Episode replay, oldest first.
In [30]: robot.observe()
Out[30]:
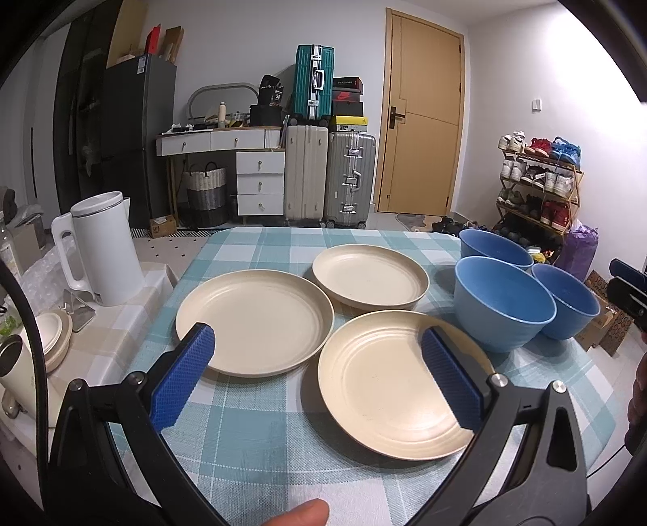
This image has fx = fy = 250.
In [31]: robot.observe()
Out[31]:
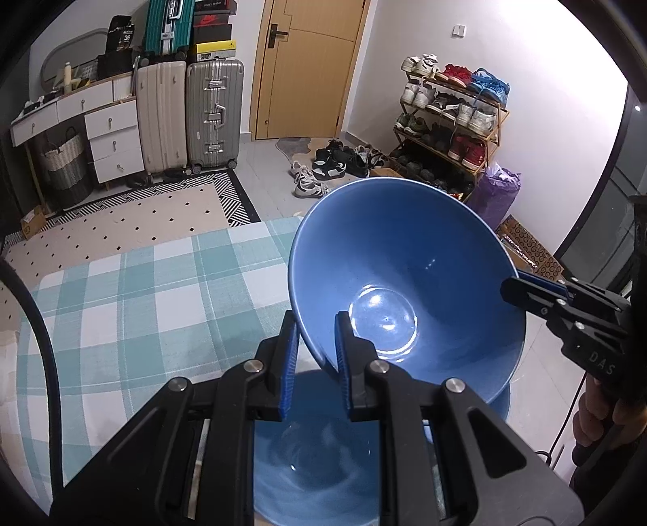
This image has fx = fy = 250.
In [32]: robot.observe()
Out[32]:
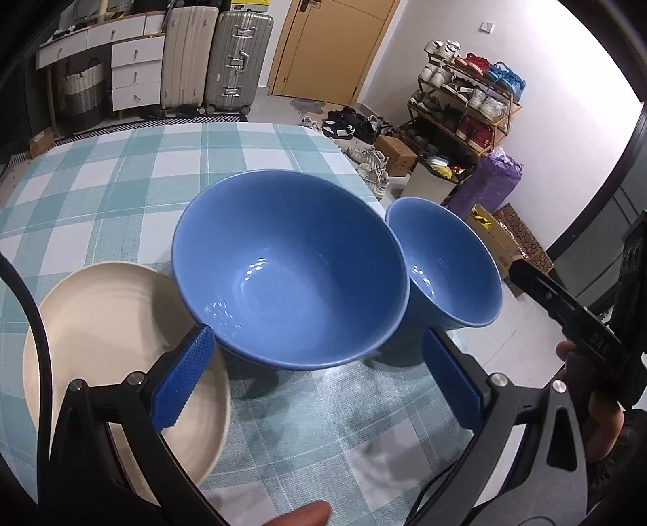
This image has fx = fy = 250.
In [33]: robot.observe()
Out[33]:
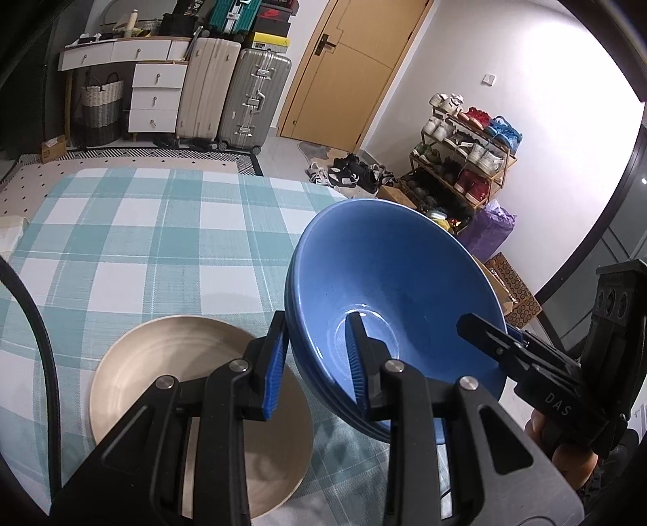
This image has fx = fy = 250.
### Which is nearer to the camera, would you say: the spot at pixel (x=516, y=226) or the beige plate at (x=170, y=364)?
beige plate at (x=170, y=364)

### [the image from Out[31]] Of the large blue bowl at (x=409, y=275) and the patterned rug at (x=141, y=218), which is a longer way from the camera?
patterned rug

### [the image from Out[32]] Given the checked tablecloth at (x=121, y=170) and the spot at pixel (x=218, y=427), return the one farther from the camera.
checked tablecloth at (x=121, y=170)

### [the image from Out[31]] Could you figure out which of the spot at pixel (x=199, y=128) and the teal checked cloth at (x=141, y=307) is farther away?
spot at pixel (x=199, y=128)

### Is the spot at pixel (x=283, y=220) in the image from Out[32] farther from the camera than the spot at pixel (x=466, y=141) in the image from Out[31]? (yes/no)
No.

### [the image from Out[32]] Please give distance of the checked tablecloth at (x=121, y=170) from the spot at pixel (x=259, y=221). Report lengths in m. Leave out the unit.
0.33

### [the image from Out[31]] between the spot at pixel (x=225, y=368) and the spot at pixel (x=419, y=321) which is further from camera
spot at pixel (x=225, y=368)

